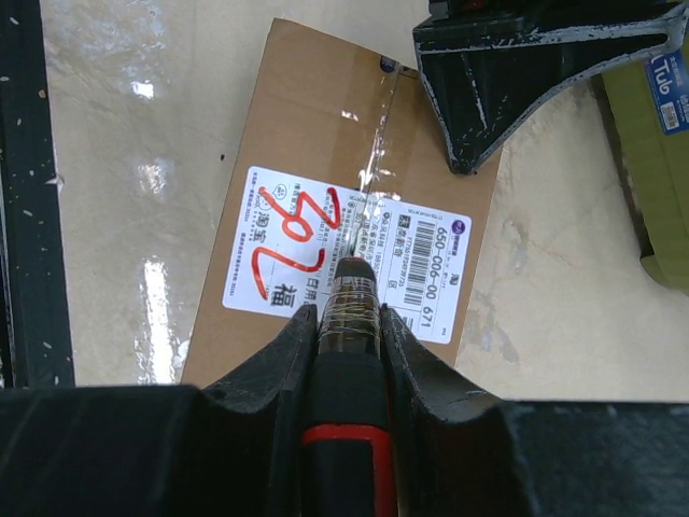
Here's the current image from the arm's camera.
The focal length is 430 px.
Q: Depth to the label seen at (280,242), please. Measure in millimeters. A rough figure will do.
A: 224 millimetres
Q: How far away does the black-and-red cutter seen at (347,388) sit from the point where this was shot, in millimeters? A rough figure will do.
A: 97 millimetres
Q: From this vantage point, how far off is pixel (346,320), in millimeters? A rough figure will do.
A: 125 millimetres
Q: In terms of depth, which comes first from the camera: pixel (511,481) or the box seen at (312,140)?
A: pixel (511,481)
